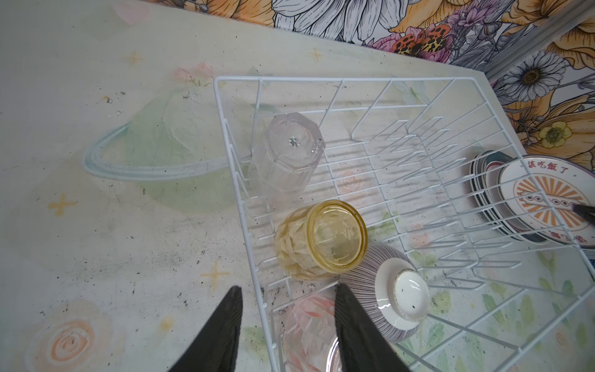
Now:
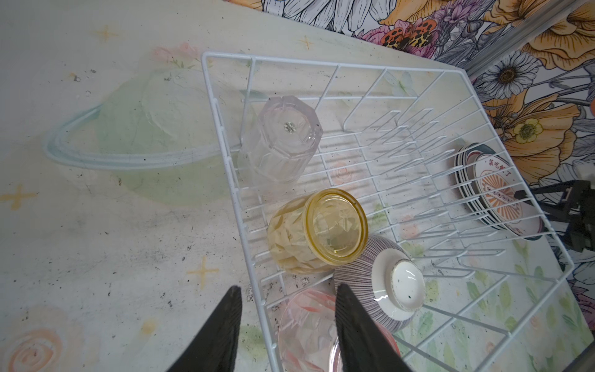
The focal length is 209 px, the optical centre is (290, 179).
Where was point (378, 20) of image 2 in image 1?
[389, 29]
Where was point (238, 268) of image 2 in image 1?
[247, 273]
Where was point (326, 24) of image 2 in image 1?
[335, 35]
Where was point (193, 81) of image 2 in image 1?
[209, 97]
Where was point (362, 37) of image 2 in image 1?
[372, 45]
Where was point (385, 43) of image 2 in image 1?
[396, 50]
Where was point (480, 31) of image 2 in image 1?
[498, 33]
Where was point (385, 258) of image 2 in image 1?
[389, 267]
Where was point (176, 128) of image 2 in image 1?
[193, 141]
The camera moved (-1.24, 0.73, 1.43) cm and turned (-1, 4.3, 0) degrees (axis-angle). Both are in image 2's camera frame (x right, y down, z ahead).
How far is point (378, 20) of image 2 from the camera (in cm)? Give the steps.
In image 1: (389, 29)
Lens distortion: small, but non-square pixels can throw off triangulation
Depth by eye: about 50.0 cm
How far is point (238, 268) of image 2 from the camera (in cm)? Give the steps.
In image 1: (247, 273)
Lens distortion: small, but non-square pixels can throw off triangulation
Depth by eye: about 24.8 cm
